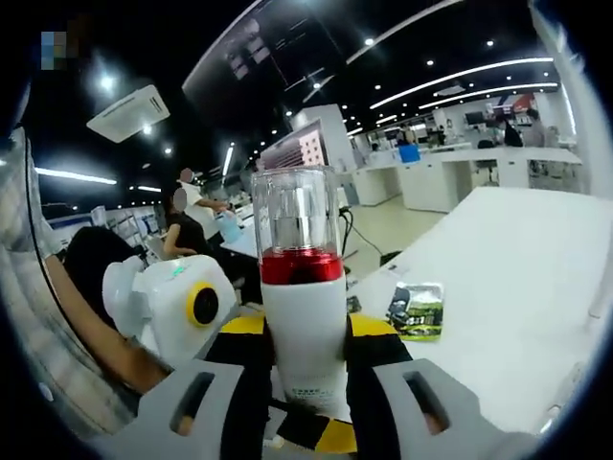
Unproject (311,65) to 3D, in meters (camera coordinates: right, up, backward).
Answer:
(0.009, 0.392, -0.380)

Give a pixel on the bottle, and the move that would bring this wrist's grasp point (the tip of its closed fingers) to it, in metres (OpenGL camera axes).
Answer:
(305, 307), offset (-0.013, 0.021, 0.046)

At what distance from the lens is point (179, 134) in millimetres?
2925

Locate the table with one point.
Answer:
(499, 287)

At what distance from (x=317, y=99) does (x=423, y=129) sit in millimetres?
3155

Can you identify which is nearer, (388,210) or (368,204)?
(388,210)

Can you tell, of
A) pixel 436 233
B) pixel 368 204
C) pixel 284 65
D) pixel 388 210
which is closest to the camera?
pixel 284 65

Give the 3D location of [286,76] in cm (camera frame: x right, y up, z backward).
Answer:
(-5.6, 39.4, -42.4)

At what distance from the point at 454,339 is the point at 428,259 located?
10.50 inches

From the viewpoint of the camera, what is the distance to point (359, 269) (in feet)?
6.077

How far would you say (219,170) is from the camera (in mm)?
4391

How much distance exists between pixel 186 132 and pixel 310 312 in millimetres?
4084

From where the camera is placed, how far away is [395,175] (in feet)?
11.666

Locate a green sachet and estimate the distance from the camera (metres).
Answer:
(417,311), 0.316 metres

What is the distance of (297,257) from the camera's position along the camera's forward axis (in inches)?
3.21

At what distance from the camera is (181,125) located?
2.658 meters

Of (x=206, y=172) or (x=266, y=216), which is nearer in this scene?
(x=266, y=216)

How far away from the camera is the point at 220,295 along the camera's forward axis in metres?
0.112

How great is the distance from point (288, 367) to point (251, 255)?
36.1 centimetres

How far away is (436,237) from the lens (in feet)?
1.779
